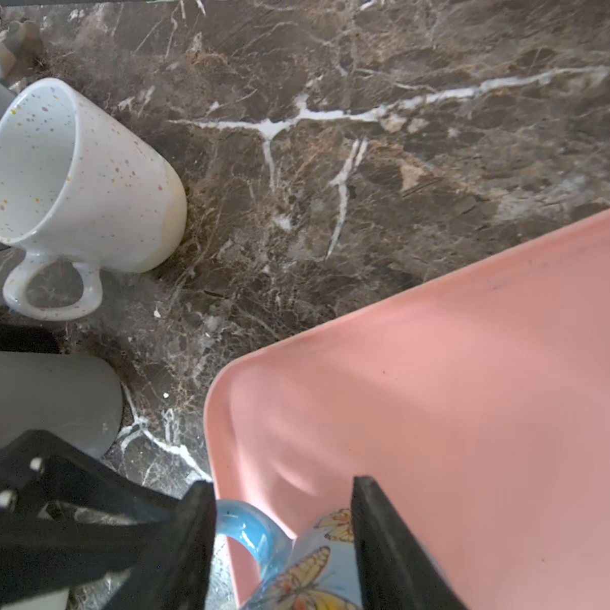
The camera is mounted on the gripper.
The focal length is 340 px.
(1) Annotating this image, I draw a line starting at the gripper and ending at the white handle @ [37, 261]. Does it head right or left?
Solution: left
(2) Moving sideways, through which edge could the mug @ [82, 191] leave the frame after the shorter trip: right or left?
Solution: left
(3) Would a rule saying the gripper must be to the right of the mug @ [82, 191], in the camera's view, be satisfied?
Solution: yes
